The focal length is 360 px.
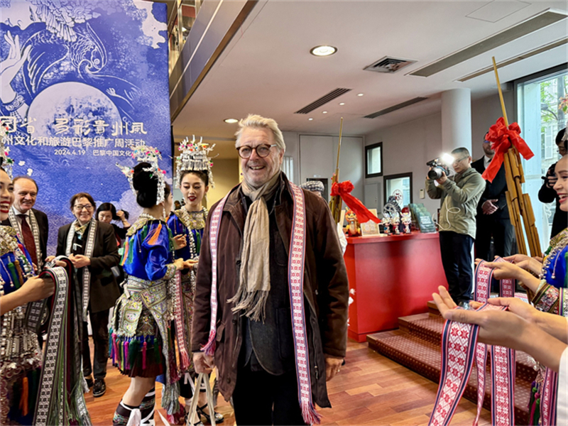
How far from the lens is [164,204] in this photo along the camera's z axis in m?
2.11

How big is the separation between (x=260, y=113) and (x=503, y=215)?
14.5ft

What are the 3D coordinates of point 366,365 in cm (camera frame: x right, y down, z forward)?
(73, 136, 326)

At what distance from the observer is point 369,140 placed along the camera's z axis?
30.0 ft

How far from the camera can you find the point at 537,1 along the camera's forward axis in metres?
3.19

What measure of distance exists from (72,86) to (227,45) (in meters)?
1.57

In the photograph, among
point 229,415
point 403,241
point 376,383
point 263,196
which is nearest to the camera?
point 263,196

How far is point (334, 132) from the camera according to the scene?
8766mm

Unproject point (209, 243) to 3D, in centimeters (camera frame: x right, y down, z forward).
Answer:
(-31, 13, 153)

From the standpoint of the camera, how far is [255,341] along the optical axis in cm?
135

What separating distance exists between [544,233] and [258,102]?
188 inches

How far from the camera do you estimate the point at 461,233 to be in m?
3.40

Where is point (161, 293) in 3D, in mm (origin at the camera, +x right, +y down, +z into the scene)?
(-683, 450, 2031)

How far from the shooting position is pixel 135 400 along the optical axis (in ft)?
6.38

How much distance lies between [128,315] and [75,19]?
280 centimetres

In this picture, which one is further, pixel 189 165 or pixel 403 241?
pixel 403 241

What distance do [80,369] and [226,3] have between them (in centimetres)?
351

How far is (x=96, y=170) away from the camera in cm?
326

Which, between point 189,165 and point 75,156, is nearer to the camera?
point 189,165

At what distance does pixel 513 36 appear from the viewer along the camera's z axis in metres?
3.87

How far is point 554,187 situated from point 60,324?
1.90 meters

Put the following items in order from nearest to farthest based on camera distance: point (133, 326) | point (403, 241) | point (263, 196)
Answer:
1. point (263, 196)
2. point (133, 326)
3. point (403, 241)

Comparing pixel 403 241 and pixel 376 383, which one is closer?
pixel 376 383
